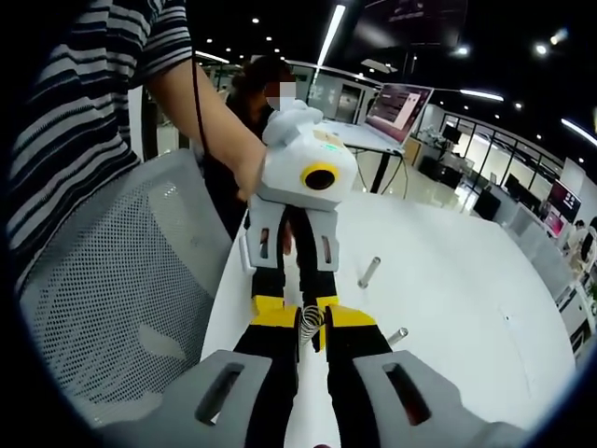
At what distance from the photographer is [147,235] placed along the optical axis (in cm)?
16.3

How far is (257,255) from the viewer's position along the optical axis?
148 mm

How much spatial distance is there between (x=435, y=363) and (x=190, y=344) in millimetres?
329

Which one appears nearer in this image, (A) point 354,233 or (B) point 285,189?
(B) point 285,189

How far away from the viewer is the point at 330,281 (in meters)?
0.162

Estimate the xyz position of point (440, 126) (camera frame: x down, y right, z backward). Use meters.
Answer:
(-2.848, 4.036, -4.417)

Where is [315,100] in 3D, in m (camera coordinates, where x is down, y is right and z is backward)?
(-3.423, 0.273, -4.850)

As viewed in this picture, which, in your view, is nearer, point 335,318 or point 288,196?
point 335,318

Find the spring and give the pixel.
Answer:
(311, 327)

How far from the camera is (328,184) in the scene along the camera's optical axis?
0.145m

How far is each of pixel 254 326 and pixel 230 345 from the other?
0.148m

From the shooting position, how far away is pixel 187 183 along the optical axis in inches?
9.02

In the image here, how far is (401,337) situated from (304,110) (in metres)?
0.238

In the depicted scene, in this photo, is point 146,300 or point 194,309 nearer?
point 146,300

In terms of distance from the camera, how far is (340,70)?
4.259 meters

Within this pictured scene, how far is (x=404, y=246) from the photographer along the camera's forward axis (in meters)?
0.398

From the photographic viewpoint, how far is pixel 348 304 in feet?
0.849

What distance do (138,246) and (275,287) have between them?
15.3cm

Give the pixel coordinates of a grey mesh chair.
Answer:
(121, 280)
